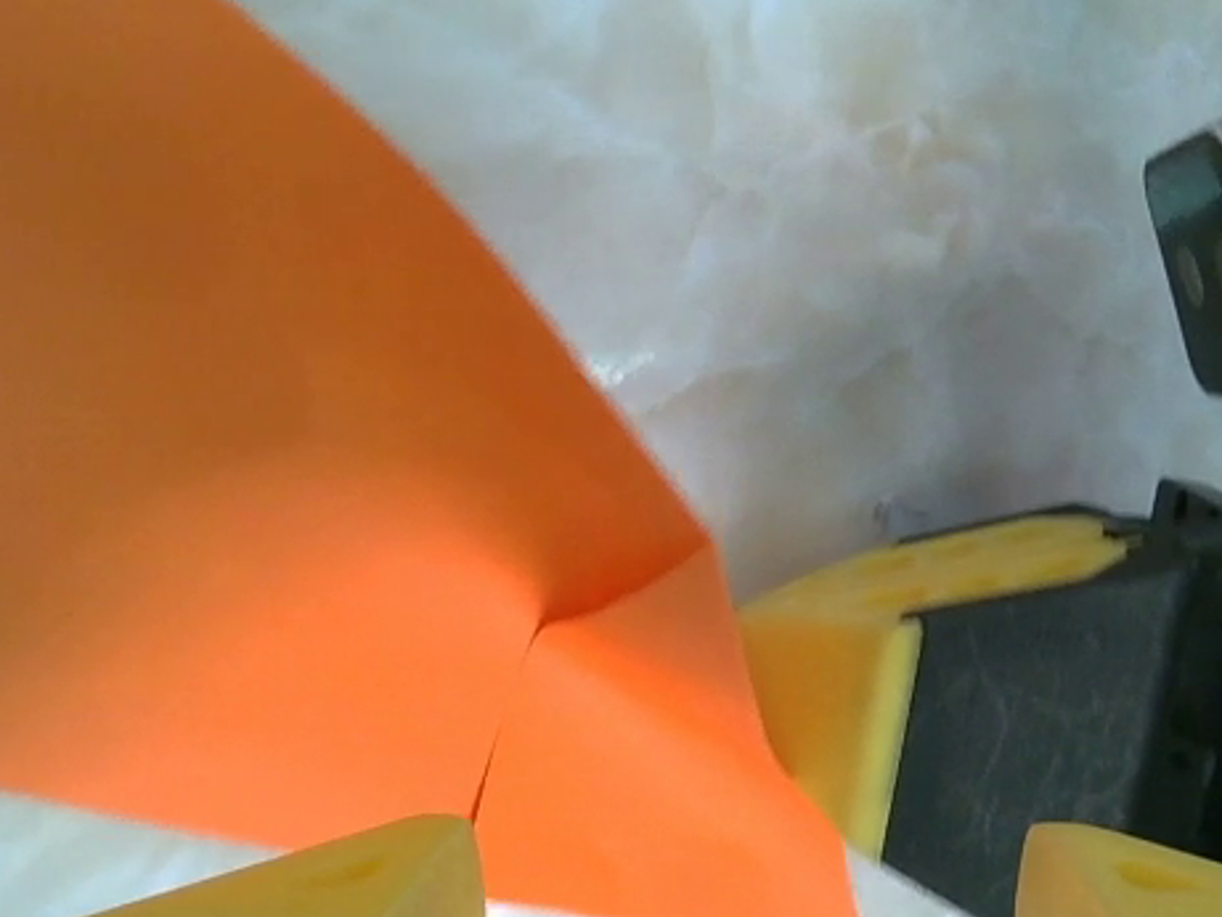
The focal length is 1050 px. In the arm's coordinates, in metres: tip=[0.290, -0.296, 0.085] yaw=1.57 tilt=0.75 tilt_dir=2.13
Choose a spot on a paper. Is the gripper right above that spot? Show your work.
Paper: at (258, 451)
Going straight down, the gripper lands at: (446, 694)
Gap right in the image ≈ -0.024 m
Gap up in the image ≈ 0.035 m
Image right, in the arm's axes = (cos(yaw), sin(yaw)) = (cos(1.57), sin(1.57)) = (0.001, 1.000)
Image up, in the arm's axes = (-sin(yaw), cos(yaw)) = (-1.000, 0.001)
Move = gap right × image right + gap up × image up = -0.024 × (0.001, 1.000) + 0.035 × (-1.000, 0.001) = (-0.035, -0.024) m
Goal = tip + move = (0.290, -0.296) + (-0.035, -0.024) = (0.255, -0.320) m
Distance to move = √((-0.035)² + (-0.024)²) = 0.042 m
Lined up (within 0.02 m)? 0.042 ≥ 0.02, so no
